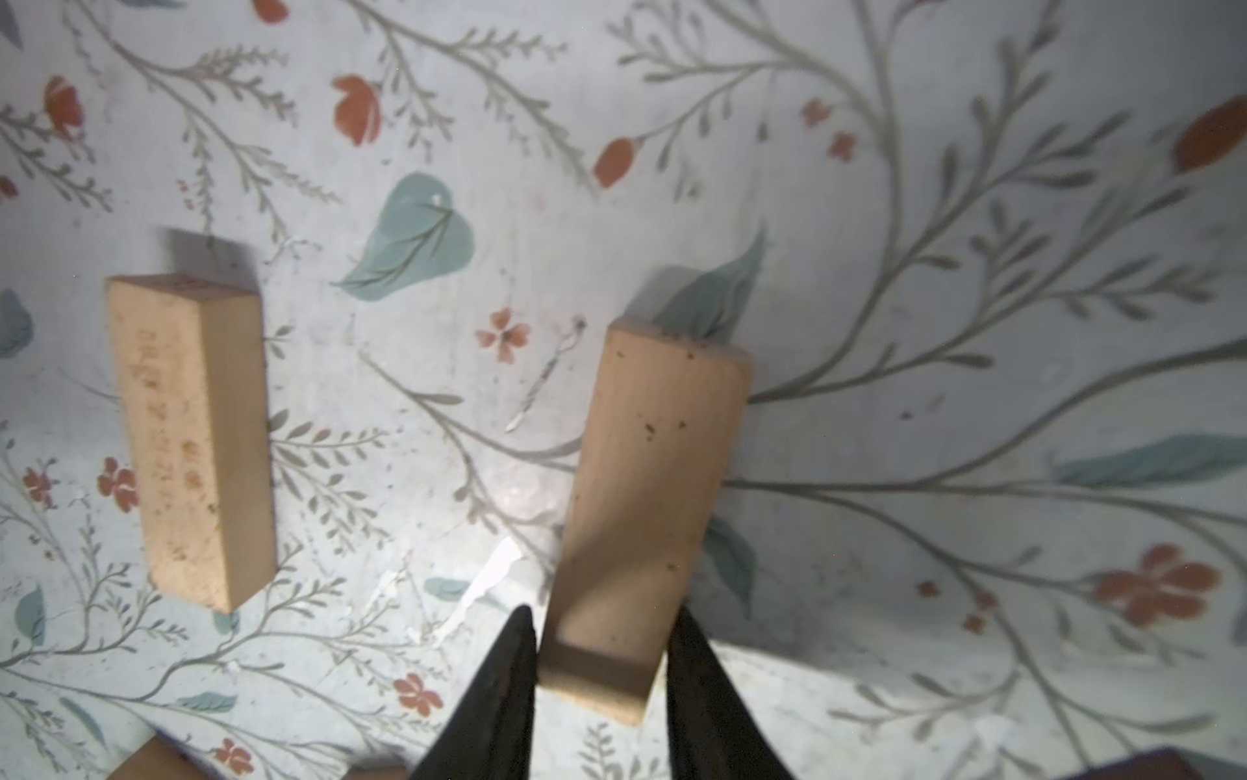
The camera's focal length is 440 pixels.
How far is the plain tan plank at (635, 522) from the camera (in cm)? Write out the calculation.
Actual size ≈ 2.4 cm
Endpoints: (571, 504), (701, 542)
Size in the image = sqrt((701 - 571)^2 + (542 - 504)^2) = 135 px
Depth = focal length * actual size / size in the image = 440 * 2.4 / 135 = 7.8 cm
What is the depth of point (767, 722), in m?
0.100
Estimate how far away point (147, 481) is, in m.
0.104
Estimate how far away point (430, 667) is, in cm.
12.0
